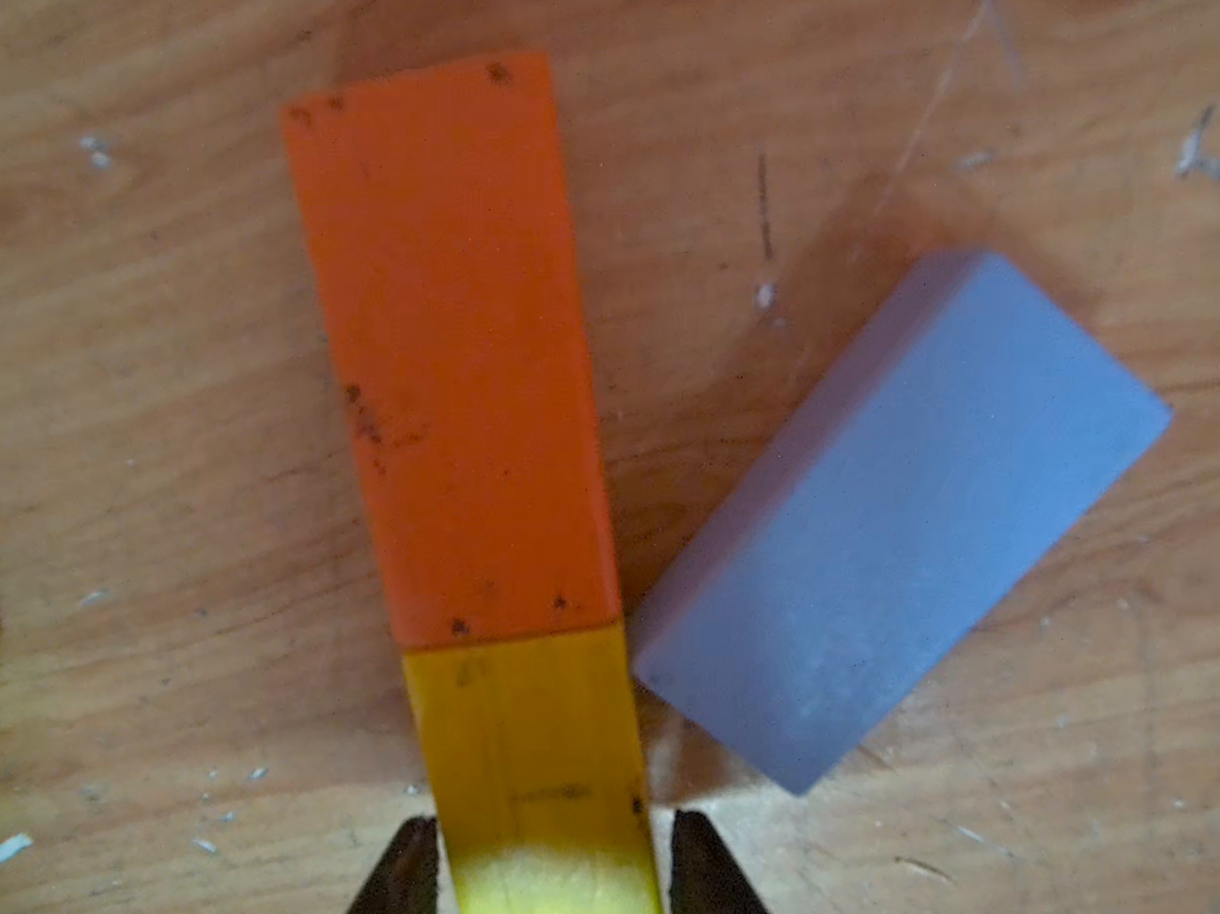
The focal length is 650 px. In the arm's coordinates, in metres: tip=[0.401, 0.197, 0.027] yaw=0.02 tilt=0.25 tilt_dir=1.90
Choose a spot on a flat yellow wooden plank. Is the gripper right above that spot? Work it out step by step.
Flat yellow wooden plank: pixel (535, 749)
Spot straight below the gripper: (562, 852)
Error right in the image ≈ -0.004 m
Error up in the image ≈ 0.019 m
Image right, in the arm's axes = (cos(yaw), sin(yaw)) = (cos(0.02), sin(0.02)) = (1.000, 0.020)
Image up, in the arm's axes = (-sin(yaw), cos(yaw)) = (-0.020, 1.000)
Move = error right * image right + error up * image up = -0.004 * (1.000, 0.020) + 0.019 * (-0.020, 1.000) = (-0.004, 0.019) m
Target = tip + move = (0.401, 0.197) + (-0.004, 0.019) = (0.397, 0.216) m
Distance to move = sqrt((-0.004)^2 + 0.019^2) = 0.019 m
Lined up (within 0.02 m)? 0.019 < 0.02, so yes
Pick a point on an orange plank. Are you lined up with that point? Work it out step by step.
Orange plank: pixel (452, 346)
Spot straight below the gripper: (562, 852)
Error right in the image ≈ -0.013 m
Error up in the image ≈ 0.067 m
Image right, in the arm's axes = (cos(yaw), sin(yaw)) = (cos(0.02), sin(0.02)) = (1.000, 0.020)
Image up, in the arm's axes = (-sin(yaw), cos(yaw)) = (-0.020, 1.000)
Move = error right * image right + error up * image up = -0.013 * (1.000, 0.020) + 0.067 * (-0.020, 1.000) = (-0.014, 0.067) m
Target = tip + move = (0.401, 0.197) + (-0.014, 0.067) = (0.387, 0.264) m
Distance to move = sqrt((-0.014)^2 + 0.067^2) = 0.068 m
Lined up (within 0.02 m)? 0.068 >= 0.02, so no
